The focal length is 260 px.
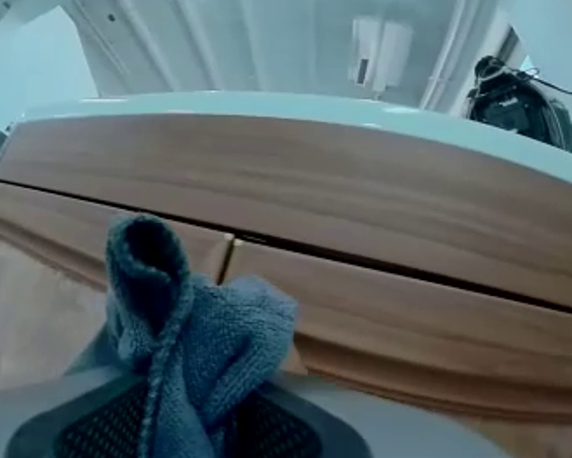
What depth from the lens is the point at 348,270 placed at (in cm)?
12.2

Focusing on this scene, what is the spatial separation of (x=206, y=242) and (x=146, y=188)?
0.176 feet

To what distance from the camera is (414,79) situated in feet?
16.589

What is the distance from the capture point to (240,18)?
15.669 feet

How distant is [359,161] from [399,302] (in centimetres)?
7.0

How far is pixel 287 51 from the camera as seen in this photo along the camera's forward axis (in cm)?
549.3

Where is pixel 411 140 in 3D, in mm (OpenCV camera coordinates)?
(69, -46, 141)

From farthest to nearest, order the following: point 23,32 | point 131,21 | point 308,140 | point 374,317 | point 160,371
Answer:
point 131,21 > point 23,32 > point 308,140 > point 374,317 > point 160,371

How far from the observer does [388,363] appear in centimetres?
11.1

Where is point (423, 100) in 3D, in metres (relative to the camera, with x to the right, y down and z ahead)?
(2.899, -2.525, 5.121)

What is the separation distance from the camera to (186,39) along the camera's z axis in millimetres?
5268

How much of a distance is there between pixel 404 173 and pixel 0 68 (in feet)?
12.591

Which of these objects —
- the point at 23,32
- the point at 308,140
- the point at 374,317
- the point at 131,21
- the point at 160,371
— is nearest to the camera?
the point at 160,371

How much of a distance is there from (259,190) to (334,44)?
6.426m

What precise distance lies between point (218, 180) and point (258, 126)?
4.1cm

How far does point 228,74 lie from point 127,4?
3.058 m

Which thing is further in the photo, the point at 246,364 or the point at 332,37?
the point at 332,37

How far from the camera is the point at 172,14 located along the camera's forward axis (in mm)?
4618

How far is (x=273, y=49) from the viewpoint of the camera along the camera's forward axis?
18.033 feet

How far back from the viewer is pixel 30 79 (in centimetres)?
202.3

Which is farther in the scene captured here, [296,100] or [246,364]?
[296,100]

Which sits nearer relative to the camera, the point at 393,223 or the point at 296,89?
the point at 393,223

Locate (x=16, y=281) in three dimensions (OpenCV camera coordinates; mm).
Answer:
(-206, 43, 132)
